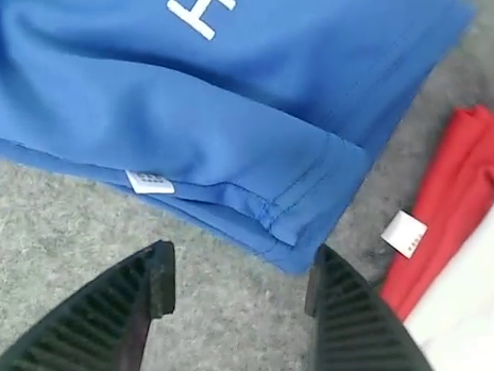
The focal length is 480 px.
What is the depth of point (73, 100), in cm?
16.5
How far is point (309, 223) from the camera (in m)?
0.192
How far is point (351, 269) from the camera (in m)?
0.117
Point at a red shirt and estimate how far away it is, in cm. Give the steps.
Location: (464, 188)
Edge pixels: (429, 164), (487, 210)
Size in pixels = sqrt((487 - 429)^2 + (210 - 164)^2) = 74 px
Real size: about 3.0 cm
Depth = focal length * real size / size in pixels = 480 * 3.0 / 74 = 19.5 cm
